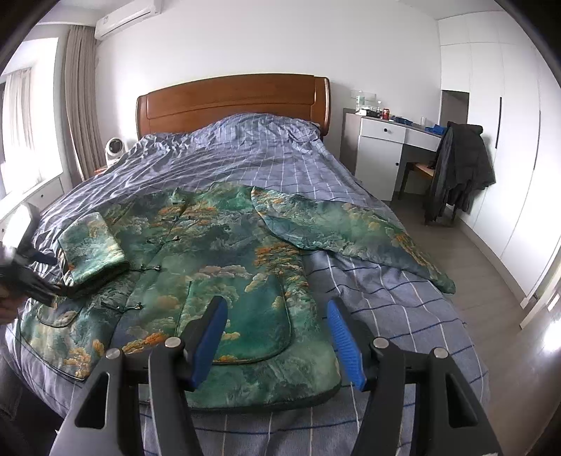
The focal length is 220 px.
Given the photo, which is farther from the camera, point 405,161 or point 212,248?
point 405,161

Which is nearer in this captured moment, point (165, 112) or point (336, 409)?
point (336, 409)

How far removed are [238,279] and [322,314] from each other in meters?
0.130

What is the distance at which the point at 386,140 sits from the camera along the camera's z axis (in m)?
1.516

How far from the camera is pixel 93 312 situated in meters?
0.240

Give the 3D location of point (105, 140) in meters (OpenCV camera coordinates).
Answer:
(-1.984, -1.204, 1.765)

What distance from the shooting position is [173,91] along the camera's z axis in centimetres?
150.7

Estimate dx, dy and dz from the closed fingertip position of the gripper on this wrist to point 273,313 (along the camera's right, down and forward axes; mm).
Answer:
(-1, 53, 135)

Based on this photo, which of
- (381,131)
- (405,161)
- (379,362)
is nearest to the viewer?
(379,362)

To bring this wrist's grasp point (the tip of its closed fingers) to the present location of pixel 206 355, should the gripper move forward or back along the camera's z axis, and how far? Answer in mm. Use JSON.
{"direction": "back", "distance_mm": 54}

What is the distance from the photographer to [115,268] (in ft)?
1.042

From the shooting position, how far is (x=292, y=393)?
0.173 m

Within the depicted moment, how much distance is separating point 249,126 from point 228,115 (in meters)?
0.430

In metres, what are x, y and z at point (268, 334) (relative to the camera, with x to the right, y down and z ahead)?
(-0.006, 0.108, 0.237)

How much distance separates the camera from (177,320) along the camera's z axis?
258 mm

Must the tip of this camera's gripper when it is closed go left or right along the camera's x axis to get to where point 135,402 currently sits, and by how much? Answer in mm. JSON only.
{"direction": "left", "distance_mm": 52}

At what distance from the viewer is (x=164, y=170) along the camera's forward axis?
949 mm

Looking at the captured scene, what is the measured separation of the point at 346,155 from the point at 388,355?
2.083 meters

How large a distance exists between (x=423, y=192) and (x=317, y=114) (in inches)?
63.24

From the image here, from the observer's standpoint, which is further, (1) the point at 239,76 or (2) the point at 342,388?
(1) the point at 239,76

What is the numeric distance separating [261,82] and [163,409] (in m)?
2.106

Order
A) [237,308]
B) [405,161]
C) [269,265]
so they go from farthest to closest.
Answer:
1. [405,161]
2. [269,265]
3. [237,308]

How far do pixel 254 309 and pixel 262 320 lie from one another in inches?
0.81

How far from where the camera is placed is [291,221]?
1.486ft

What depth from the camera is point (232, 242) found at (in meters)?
0.398

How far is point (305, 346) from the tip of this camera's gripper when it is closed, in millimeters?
122

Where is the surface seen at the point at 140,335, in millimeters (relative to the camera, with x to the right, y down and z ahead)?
(-176, 124, 229)
